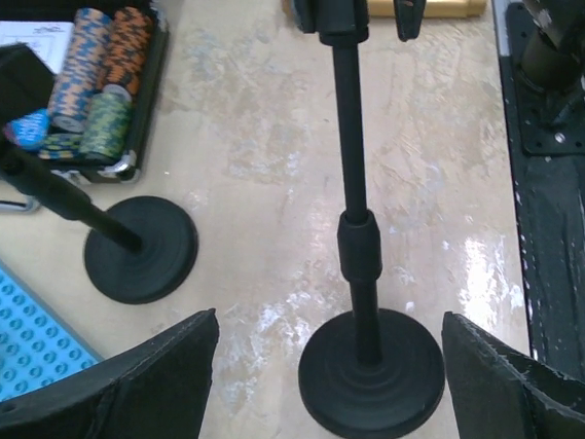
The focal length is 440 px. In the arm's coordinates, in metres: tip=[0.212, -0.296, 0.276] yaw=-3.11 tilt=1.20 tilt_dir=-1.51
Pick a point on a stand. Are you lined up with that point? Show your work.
Stand: pixel (372, 360)
Where the gripper would land if lowered vertically: (357, 371)
Gap right in the image: about 0.011 m
Gap up in the image: about 0.007 m
Image right, in the arm's axes = (cos(yaw), sin(yaw)) = (cos(-3.11), sin(-3.11)) = (-1.000, -0.032)
Image up, in the arm's axes = (-sin(yaw), cos(yaw)) = (0.032, -1.000)
Move = gap right * image right + gap up * image up = 0.011 * (-1.000, -0.032) + 0.007 * (0.032, -1.000) = (-0.011, -0.007) m
Target = tip + move = (0.212, -0.296) + (-0.011, -0.007) = (0.201, -0.303) m
Length of the move = sqrt((-0.011)^2 + (-0.007)^2) = 0.013 m
Lined up (within 0.02 m)? 0.013 < 0.02, so yes
